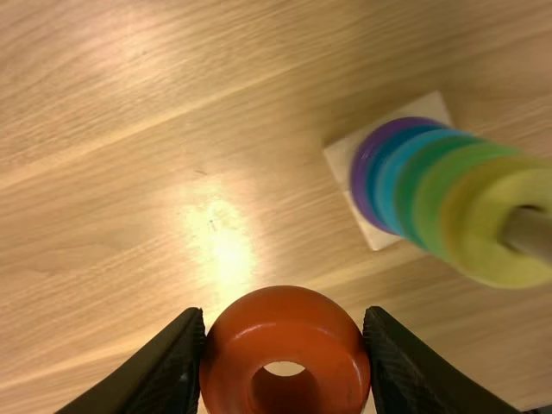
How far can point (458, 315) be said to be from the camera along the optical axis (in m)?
0.280

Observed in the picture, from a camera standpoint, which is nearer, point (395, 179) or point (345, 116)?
point (395, 179)

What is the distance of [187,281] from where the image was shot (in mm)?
276

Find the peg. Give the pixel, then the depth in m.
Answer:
(527,232), 0.106 m

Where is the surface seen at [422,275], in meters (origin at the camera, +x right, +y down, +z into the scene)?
(0.116, 0.057, 0.271)

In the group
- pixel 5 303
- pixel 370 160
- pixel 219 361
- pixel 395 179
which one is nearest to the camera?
pixel 219 361

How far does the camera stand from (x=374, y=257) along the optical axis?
0.268 metres

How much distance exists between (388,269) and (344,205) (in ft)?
0.214

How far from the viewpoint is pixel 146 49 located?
233 millimetres

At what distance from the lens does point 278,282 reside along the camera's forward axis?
10.82 inches

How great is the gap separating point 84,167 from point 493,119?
0.304m

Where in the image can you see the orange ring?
[285,321]

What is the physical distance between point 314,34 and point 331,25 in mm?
13

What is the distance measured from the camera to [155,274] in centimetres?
27.5

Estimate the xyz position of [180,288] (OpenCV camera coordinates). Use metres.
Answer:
(-0.081, 0.069, 0.278)

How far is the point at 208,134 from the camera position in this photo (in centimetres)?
24.7

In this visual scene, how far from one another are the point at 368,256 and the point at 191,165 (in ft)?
0.507

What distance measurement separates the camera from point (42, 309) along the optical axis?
0.935ft

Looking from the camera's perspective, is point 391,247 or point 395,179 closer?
point 395,179
